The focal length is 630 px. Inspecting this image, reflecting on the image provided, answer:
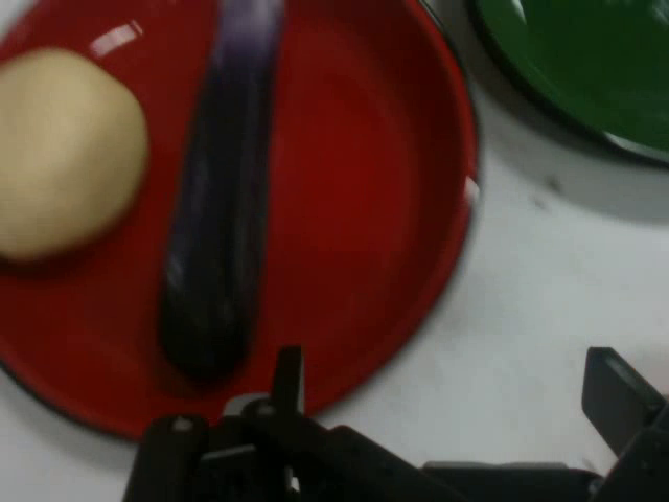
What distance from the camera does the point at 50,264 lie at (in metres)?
0.30

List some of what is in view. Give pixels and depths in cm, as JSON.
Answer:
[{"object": "potato", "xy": [63, 157], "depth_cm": 27.6}, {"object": "red plate", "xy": [355, 209], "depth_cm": 29.9}, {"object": "green plate", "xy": [585, 63], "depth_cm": 30.6}]

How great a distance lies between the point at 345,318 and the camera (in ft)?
0.93

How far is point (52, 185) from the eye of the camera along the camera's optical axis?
10.83 inches

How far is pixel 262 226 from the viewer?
0.29 m

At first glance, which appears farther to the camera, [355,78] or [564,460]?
[355,78]

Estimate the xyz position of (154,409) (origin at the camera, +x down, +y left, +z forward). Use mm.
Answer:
(67, 77, 269)

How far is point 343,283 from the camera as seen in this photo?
0.29 metres

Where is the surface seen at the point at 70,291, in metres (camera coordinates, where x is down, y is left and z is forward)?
(0.019, 0.125, 0.301)

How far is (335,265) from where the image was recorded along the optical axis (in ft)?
0.96

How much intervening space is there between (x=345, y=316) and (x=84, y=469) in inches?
5.30

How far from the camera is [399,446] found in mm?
274

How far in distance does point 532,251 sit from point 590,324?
4.0cm

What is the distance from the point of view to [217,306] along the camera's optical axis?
0.27 meters

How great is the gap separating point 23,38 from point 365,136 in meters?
0.18

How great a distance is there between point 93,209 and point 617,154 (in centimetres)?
23.2

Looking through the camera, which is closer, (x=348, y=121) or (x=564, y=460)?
(x=564, y=460)
